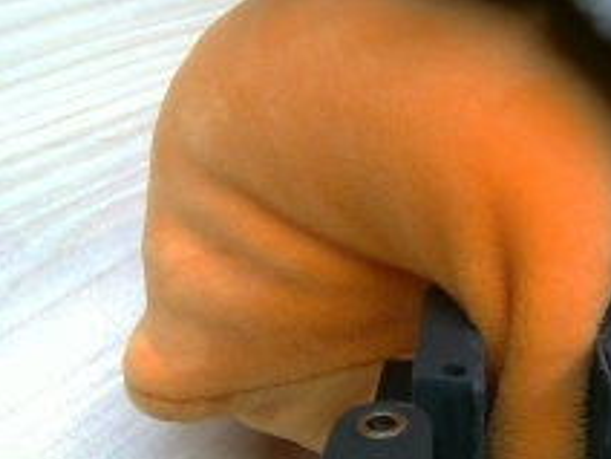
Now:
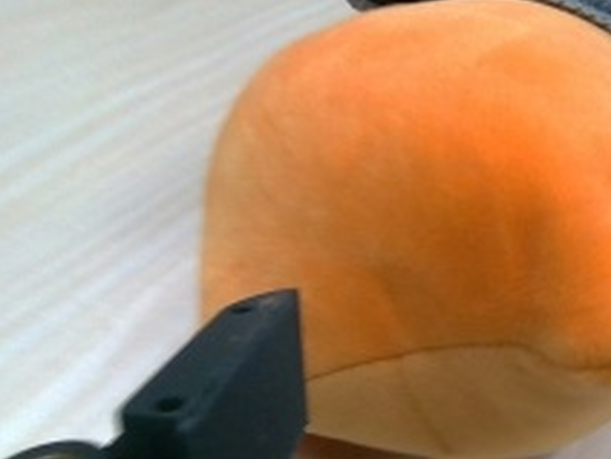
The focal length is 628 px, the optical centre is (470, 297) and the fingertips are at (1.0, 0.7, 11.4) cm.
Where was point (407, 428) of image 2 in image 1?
[318, 423]
